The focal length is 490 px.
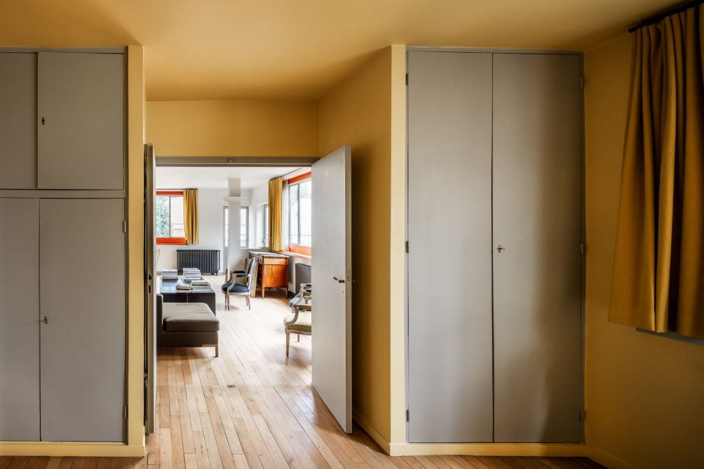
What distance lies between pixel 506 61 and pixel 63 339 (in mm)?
3145

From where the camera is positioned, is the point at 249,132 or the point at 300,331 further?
the point at 300,331

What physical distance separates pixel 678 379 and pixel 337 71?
2.74 meters

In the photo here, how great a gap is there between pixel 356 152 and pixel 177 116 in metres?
1.65

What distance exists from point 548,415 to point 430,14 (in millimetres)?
2411

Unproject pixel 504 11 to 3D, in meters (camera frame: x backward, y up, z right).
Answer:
(-2.46, 1.12, 0.76)

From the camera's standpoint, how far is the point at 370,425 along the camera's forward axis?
3240 millimetres

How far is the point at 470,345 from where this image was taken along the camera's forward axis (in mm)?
2961

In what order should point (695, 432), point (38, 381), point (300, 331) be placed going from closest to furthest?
point (695, 432)
point (38, 381)
point (300, 331)

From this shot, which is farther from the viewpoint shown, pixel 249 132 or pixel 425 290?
pixel 249 132

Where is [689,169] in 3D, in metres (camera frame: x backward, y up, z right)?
(-2.29, 0.30, 1.58)

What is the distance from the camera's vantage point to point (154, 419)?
3.23 m

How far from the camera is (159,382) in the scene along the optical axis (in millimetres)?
4312

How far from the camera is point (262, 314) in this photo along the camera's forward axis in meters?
7.67

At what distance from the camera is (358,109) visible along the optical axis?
3.42 metres

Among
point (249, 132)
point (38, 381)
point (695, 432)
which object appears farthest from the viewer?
point (249, 132)

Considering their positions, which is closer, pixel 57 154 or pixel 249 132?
pixel 57 154

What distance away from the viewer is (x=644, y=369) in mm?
2652

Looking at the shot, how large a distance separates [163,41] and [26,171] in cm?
113

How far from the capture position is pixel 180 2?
2.35 metres

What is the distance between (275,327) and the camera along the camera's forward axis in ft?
22.1

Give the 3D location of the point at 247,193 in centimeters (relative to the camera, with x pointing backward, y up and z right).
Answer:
(-1363, 115, -291)

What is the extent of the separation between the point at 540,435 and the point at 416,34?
8.15 feet
